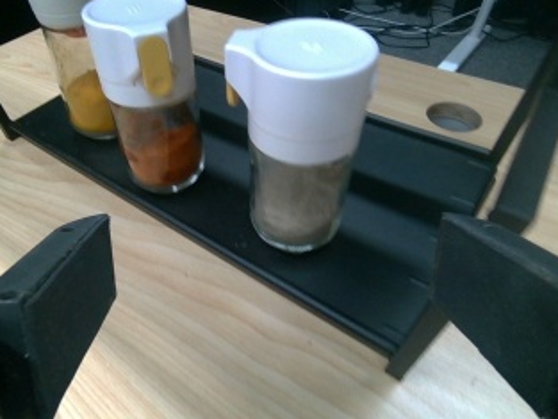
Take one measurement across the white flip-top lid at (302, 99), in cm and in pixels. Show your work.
Physical span ≈ 7.2 cm
Endpoints: (302, 18), (302, 163)
Span in the image = 163 - 18 = 145 px
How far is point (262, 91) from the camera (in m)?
0.177
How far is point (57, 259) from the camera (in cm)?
7.2
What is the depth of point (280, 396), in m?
0.211
